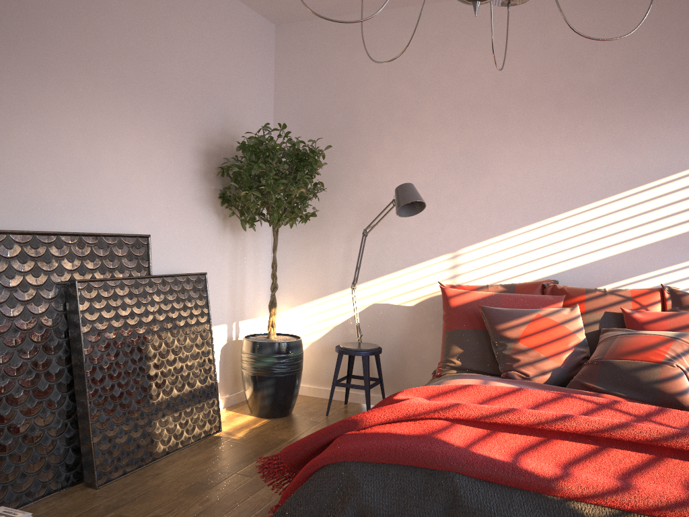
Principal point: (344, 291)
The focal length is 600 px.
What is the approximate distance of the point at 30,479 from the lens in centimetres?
272

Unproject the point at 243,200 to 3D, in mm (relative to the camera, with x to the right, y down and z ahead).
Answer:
(-684, -618, 4048)

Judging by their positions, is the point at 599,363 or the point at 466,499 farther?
the point at 599,363

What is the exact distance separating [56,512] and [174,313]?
1241mm

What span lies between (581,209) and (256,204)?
212cm

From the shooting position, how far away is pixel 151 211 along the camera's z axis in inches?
139

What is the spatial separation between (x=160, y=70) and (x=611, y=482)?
3.19 m

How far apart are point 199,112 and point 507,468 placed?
3.00 metres

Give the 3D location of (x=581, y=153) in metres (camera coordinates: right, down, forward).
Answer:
(1.53, -0.89, 3.84)

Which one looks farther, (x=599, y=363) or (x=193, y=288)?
(x=193, y=288)

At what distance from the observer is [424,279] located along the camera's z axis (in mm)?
4315

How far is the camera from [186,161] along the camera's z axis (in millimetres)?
3806

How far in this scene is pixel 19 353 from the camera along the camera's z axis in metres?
2.67

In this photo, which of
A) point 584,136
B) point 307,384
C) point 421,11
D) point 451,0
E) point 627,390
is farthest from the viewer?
point 307,384

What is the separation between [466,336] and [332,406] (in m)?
1.41

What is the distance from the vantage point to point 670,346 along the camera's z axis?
2.88 m

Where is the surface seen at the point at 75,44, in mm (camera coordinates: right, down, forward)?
(-1345, -1233, 2980)

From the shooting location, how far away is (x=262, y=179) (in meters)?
3.75

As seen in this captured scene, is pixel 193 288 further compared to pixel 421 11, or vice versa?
pixel 193 288

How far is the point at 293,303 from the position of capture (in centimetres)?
477

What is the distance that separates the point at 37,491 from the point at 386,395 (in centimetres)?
246

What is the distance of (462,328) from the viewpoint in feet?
11.6

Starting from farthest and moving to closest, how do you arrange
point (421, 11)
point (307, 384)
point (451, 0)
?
point (307, 384) → point (451, 0) → point (421, 11)
